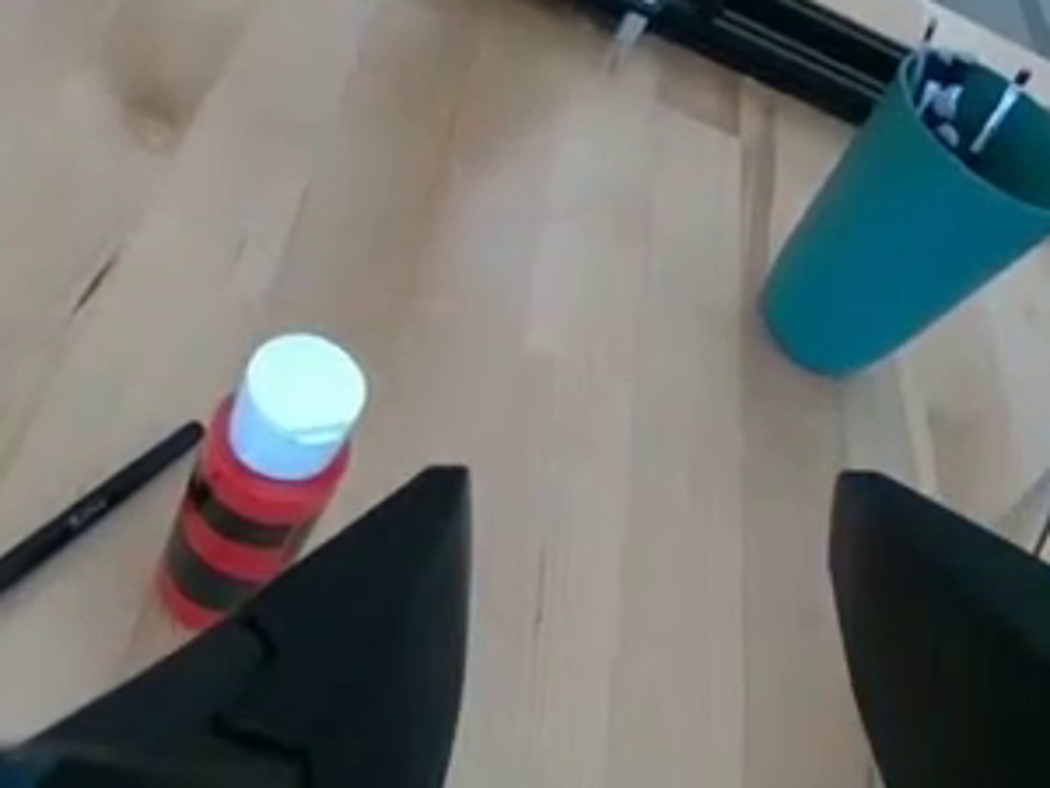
The segment joining the white cap at pixel (302, 390) and the teal cup at pixel (925, 215) has a length of 25.3 centimetres.
Of the teal cup and the white cap at pixel (302, 390), the more distant from the viewpoint is the teal cup.
To fit around the white cap at pixel (302, 390), the fingers should spread 2.5 centimetres.
